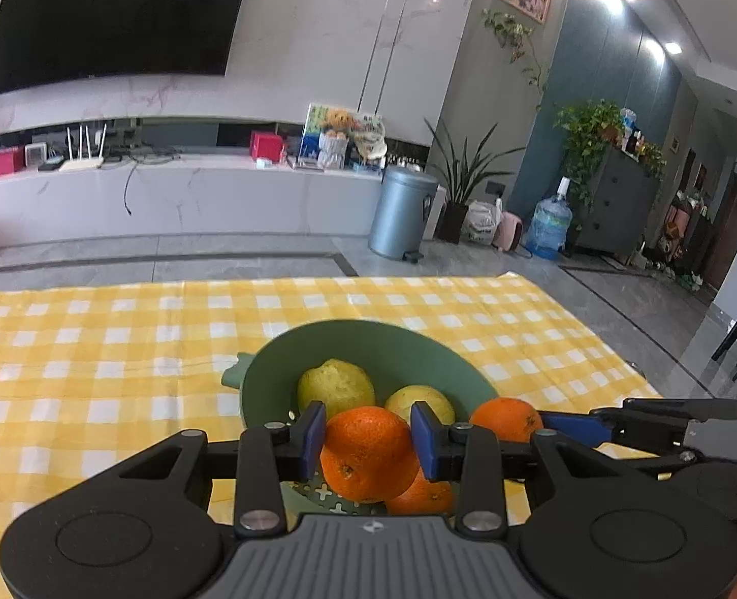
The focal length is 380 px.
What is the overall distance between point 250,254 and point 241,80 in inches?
32.81

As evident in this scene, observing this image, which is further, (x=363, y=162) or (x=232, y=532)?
(x=363, y=162)

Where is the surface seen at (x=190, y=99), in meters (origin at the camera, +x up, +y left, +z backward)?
(0.911, 0.801, -1.401)

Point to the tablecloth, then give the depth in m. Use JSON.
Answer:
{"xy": [117, 347], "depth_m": 0.329}

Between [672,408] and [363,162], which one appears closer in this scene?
[672,408]

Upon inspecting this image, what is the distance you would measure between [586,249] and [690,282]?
2559mm

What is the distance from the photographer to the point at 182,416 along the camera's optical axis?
11.23 inches

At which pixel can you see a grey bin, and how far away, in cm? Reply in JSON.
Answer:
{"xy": [402, 212], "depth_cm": 163.8}

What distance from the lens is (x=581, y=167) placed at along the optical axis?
2.324m

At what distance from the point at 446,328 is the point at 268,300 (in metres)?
0.240

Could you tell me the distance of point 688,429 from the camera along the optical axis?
122 mm

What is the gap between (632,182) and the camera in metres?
2.512

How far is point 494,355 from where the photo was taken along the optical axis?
48.0 cm

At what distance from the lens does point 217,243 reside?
1.493 metres

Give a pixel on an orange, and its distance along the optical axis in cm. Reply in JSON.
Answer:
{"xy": [366, 451], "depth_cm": 12.9}

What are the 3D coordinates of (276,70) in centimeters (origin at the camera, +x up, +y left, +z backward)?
(106.8, 42.6, -149.4)

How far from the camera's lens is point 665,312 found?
92.92 inches

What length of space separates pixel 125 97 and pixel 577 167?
2.814 metres

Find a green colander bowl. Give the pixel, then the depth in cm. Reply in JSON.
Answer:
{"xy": [371, 347], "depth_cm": 33.4}

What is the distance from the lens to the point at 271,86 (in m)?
1.531

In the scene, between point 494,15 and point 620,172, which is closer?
point 494,15
